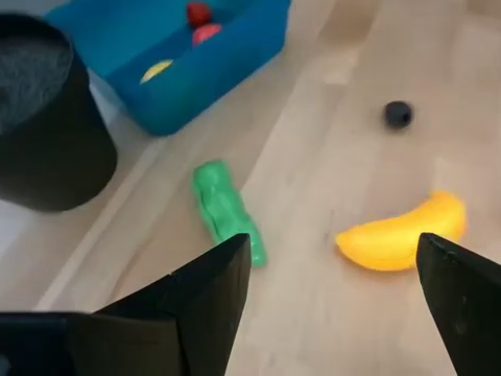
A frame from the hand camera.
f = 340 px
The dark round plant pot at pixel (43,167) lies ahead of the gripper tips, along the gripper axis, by 102 mm.
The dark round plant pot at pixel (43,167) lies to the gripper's left.
